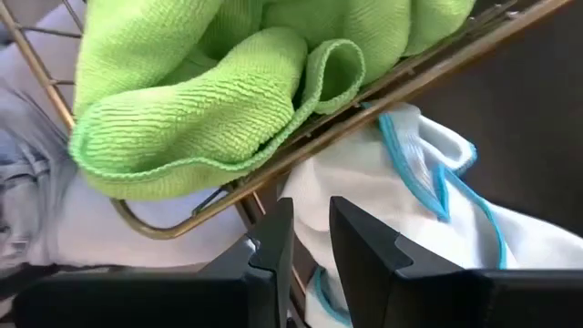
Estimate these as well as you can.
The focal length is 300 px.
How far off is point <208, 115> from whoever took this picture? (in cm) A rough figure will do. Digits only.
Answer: 11
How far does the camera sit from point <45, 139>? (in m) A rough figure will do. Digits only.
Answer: 0.54
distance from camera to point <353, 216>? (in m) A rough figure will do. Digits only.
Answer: 0.09
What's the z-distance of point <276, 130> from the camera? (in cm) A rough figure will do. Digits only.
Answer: 12
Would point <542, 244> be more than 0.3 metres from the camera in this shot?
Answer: nope
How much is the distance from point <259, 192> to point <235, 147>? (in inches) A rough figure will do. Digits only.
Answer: 5
